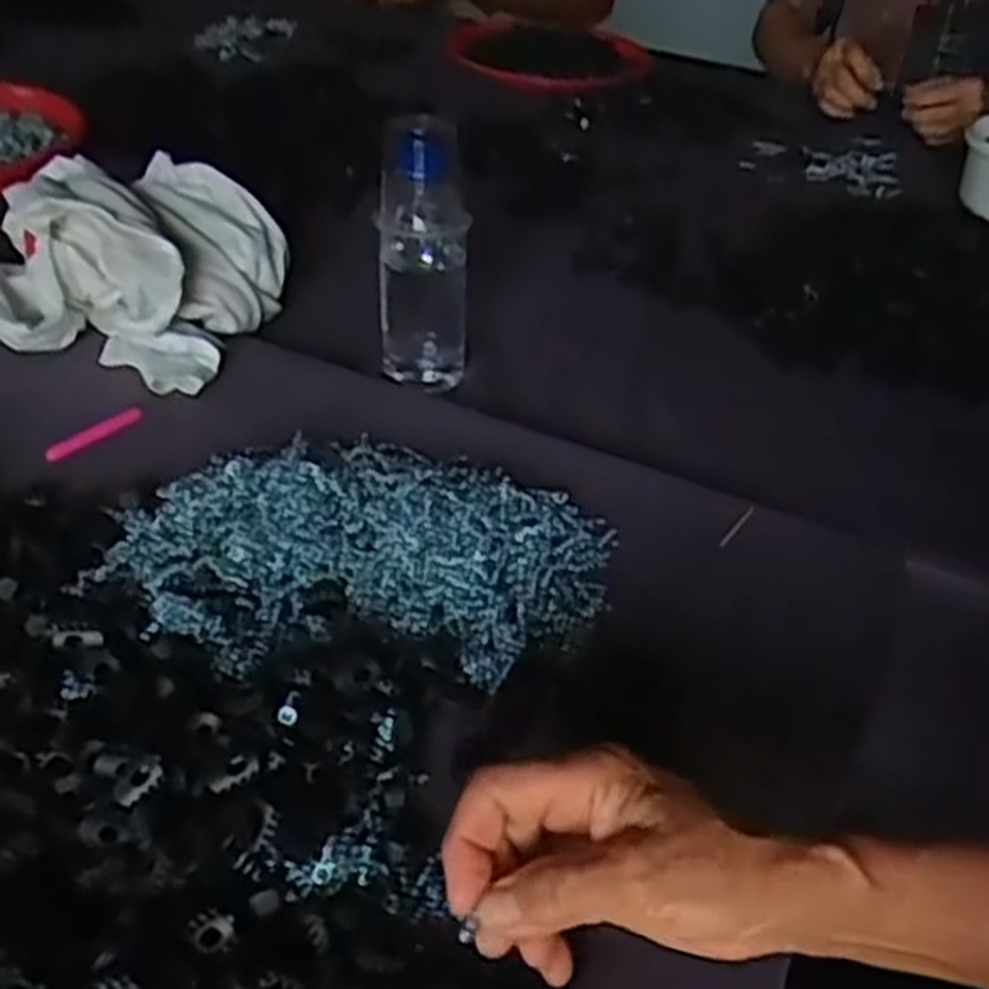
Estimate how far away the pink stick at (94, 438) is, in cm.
65.5
